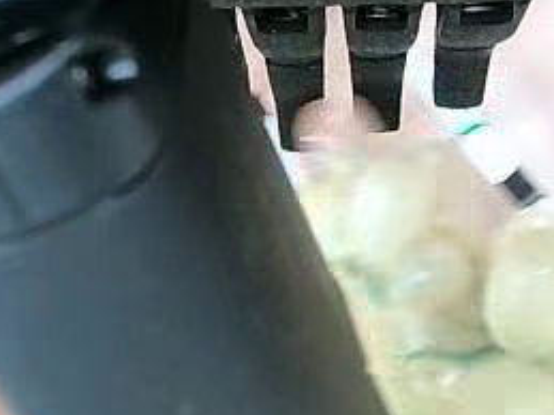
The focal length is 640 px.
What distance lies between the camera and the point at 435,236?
171 mm

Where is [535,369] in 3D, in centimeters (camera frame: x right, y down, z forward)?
(6.1, 3.8, 15.1)

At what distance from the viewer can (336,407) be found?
8.2cm

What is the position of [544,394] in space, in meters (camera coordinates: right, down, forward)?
(0.062, 0.044, 0.148)

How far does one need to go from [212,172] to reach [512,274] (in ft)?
0.38

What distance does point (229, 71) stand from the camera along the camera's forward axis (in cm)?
6.7

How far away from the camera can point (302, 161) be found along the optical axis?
0.578 feet

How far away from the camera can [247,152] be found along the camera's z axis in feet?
0.22

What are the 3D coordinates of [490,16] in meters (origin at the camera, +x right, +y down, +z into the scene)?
(0.039, -0.035, 0.116)

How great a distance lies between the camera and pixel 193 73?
0.06 metres

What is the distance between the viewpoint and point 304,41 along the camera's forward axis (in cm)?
12.6

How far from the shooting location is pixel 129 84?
0.176ft

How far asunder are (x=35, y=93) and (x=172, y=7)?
1.5 cm

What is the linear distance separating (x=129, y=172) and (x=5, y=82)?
0.040ft

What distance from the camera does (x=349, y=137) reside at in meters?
0.17
